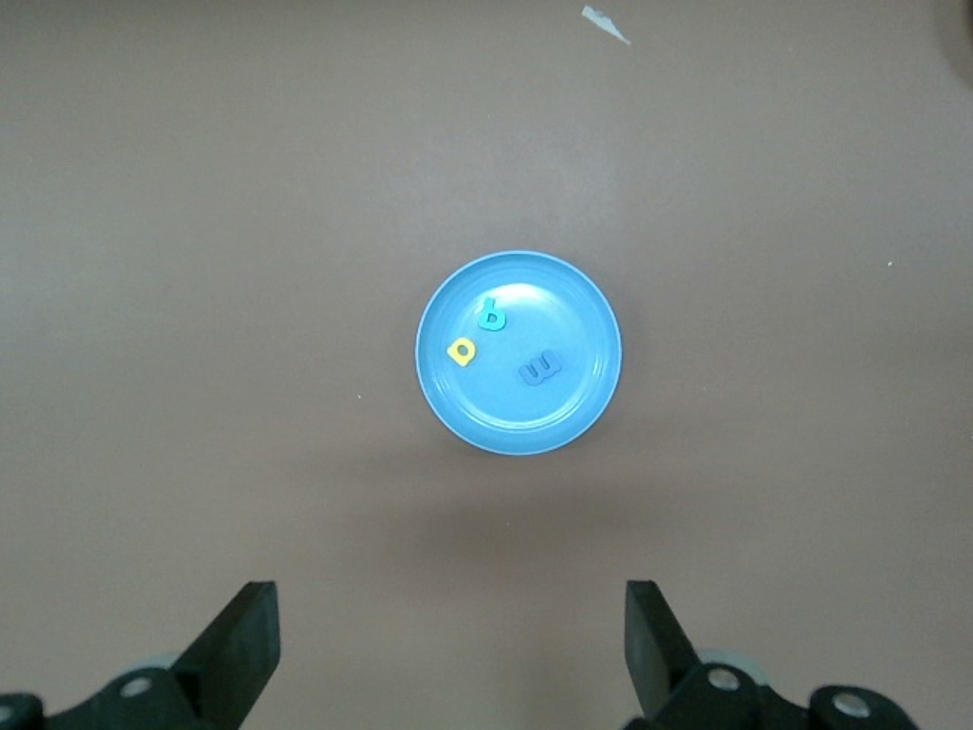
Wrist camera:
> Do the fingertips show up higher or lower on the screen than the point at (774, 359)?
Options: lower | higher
lower
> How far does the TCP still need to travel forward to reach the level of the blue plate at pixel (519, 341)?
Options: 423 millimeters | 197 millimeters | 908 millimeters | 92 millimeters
423 millimeters
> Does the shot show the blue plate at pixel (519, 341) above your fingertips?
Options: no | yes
yes
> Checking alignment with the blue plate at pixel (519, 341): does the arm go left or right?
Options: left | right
right
